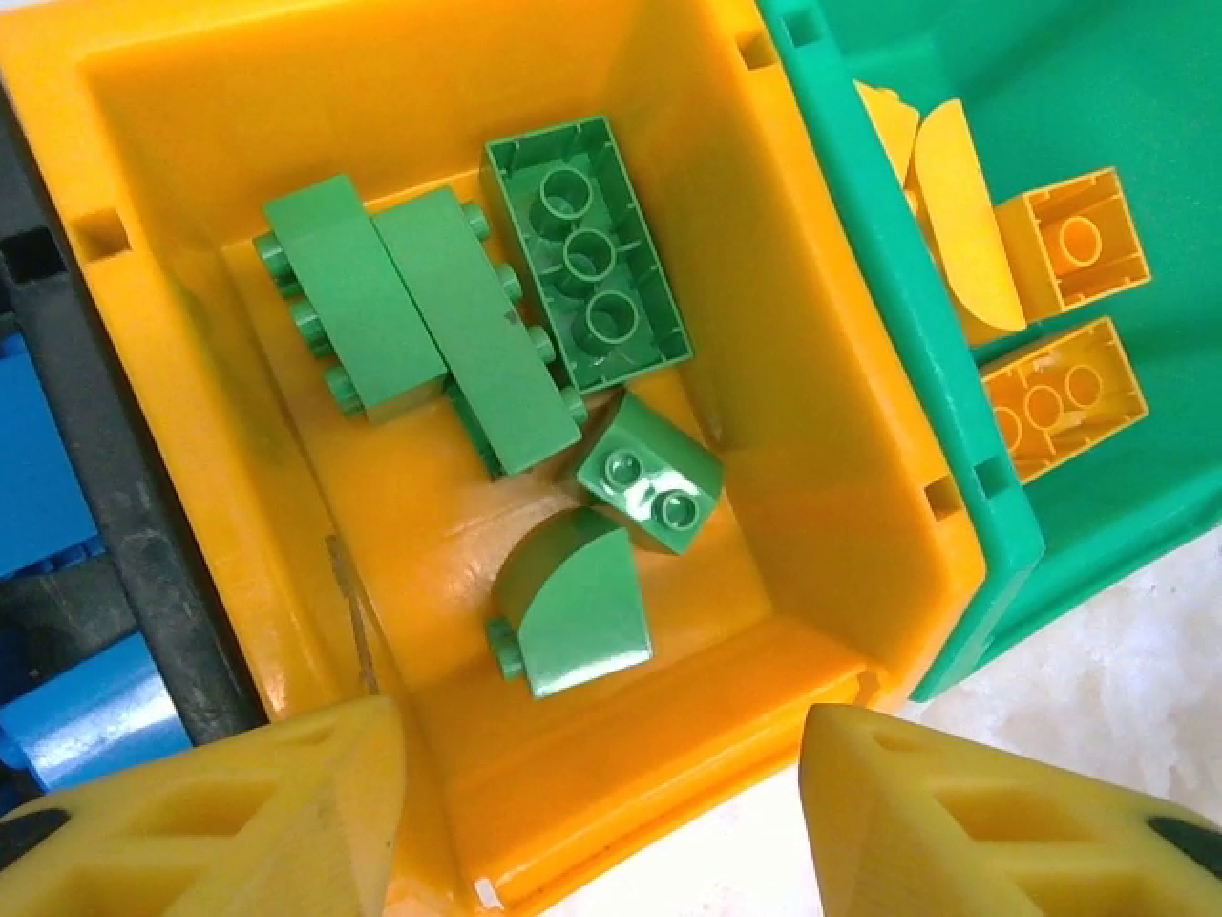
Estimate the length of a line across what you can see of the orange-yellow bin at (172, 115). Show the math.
Physical size ≈ 11.8 cm
Opposite edges: (183, 500), (839, 227)
Size in pixels = √((839 − 183)² + (500 − 227)²) = 711 px
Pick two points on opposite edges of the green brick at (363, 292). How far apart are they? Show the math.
Physical size ≈ 2.4 cm
Opposite edges: (298, 326), (399, 274)
Size in pixels = √((399 − 298)² + (326 − 274)²) = 114 px
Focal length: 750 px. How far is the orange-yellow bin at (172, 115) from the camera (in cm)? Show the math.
Distance from the camera = focal length × physical size ÷ size in pixels = 750 × 11.8 ÷ 711 = 12.4 cm
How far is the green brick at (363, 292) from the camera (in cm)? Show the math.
Distance from the camera = focal length × physical size ÷ size in pixels = 750 × 2.4 ÷ 114 = 15.8 cm
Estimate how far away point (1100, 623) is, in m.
0.240
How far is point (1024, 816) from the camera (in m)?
0.071
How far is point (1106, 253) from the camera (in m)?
0.197
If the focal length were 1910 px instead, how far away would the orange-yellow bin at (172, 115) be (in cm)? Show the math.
Distance from the camera = focal length × physical size ÷ size in pixels = 1910 × 11.8 ÷ 711 = 31.7 cm
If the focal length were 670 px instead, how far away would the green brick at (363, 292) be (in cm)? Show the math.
Distance from the camera = focal length × physical size ÷ size in pixels = 670 × 2.4 ÷ 114 = 14.1 cm
